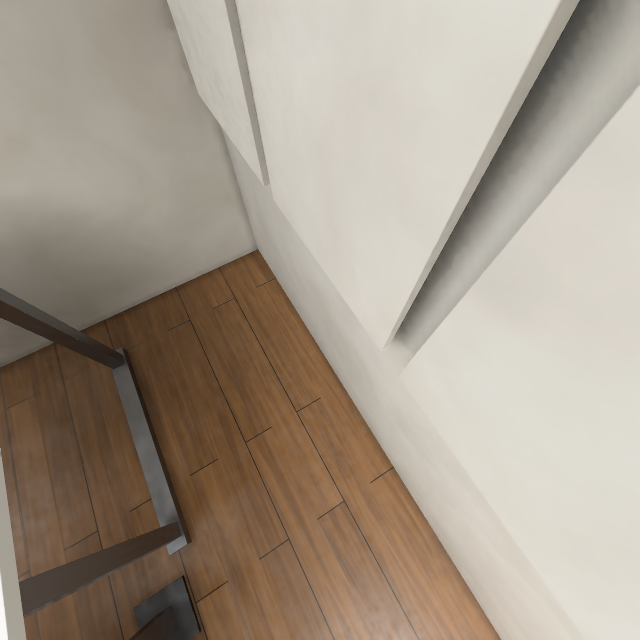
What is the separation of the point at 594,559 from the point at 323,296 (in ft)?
2.89

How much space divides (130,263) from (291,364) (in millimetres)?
959

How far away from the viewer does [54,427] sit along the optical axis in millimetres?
1526

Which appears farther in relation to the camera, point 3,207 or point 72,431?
point 72,431

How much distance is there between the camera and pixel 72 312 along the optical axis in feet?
5.30

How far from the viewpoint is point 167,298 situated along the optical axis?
1.83 metres

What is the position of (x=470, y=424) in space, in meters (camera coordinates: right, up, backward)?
(0.229, -0.159, -0.473)

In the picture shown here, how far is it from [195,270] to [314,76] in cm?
160.9

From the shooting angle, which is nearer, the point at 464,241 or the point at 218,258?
the point at 464,241

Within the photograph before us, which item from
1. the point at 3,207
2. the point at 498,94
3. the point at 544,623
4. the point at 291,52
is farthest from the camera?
the point at 3,207

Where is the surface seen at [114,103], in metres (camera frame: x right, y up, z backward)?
(-0.678, 0.714, -1.024)

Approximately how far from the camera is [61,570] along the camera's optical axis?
72.7cm

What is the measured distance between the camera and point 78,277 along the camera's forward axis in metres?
1.47

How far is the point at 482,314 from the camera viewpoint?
1.092ft

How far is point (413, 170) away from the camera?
1.056 feet

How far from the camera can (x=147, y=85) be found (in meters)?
1.03

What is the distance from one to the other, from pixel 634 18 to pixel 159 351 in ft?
6.14

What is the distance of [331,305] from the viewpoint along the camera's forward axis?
1065mm

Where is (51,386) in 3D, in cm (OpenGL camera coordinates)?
(-139.5, -34.5, -161.2)

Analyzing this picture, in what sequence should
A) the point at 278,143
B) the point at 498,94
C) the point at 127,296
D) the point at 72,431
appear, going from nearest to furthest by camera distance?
the point at 498,94 < the point at 278,143 < the point at 72,431 < the point at 127,296

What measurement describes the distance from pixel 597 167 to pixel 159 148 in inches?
55.54

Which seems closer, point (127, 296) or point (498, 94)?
point (498, 94)

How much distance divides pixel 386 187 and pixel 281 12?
268mm
